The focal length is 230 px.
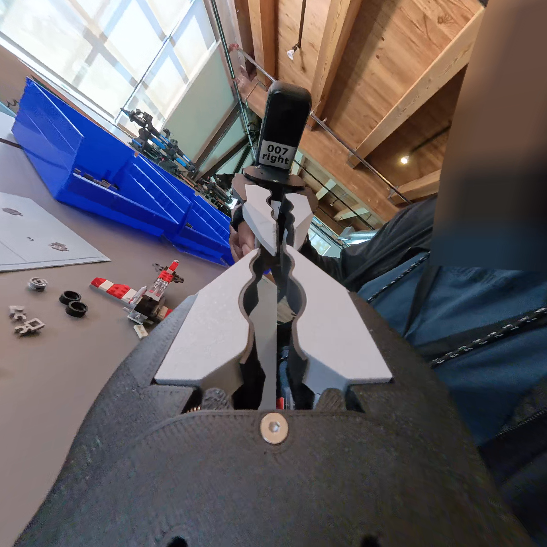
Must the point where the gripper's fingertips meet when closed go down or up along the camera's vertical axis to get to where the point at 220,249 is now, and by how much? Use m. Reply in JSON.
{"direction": "up", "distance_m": 0.051}

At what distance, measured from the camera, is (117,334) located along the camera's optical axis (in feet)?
0.705

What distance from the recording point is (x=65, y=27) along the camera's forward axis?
218.7 cm

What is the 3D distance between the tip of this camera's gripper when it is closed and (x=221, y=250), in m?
0.528

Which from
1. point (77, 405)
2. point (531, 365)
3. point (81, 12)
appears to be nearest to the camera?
point (77, 405)

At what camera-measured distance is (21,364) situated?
0.145 meters

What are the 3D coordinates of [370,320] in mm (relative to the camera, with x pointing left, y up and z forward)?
(-35, -17, 83)

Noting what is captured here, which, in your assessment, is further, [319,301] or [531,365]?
[531,365]

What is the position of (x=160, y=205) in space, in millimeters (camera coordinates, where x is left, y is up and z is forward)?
(261, 157, 531)

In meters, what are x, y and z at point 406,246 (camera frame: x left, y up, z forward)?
(-0.195, 0.040, 0.337)

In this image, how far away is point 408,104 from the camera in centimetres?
274.9

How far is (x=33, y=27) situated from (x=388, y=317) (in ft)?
11.792

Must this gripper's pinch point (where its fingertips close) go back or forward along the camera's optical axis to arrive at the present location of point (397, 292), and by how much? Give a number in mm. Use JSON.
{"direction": "forward", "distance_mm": 148}

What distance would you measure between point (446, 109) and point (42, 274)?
13.305 ft

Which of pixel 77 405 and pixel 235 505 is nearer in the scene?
pixel 235 505

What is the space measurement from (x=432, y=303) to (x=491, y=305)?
5.0 cm

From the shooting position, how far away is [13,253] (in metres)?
0.209

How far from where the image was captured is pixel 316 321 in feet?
0.270

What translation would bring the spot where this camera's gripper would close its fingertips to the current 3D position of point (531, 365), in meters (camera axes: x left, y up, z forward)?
(-0.194, -0.086, 0.021)

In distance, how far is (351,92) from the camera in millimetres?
3617

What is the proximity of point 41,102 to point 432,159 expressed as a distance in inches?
181.77

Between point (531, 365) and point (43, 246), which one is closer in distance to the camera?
point (531, 365)

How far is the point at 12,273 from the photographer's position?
0.635 ft

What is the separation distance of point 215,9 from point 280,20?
1.037 meters

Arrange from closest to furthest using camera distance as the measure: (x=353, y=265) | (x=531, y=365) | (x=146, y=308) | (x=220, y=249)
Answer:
(x=531, y=365) < (x=146, y=308) < (x=353, y=265) < (x=220, y=249)

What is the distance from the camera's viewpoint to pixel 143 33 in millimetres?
2781
